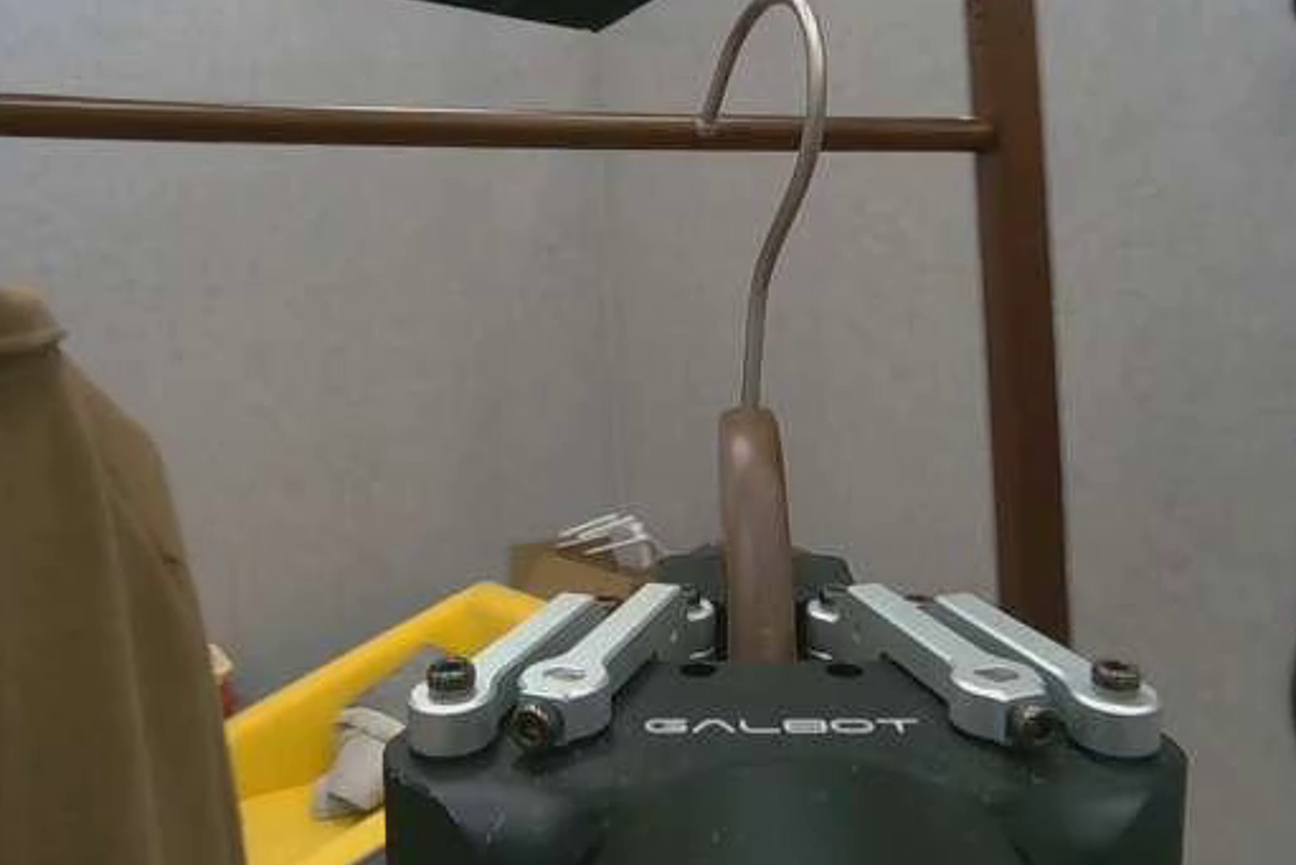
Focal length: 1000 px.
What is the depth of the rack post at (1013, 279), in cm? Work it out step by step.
Actual size: about 4.6 cm
Endpoints: (983, 281), (1052, 277)
Size in pixels = sqrt((1052 - 983)^2 + (281 - 277)^2) = 69 px
Depth = focal length * actual size / size in pixels = 1000 * 4.6 / 69 = 66.7 cm
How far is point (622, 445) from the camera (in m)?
2.807
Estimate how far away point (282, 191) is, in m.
2.366
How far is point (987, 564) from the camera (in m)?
1.776
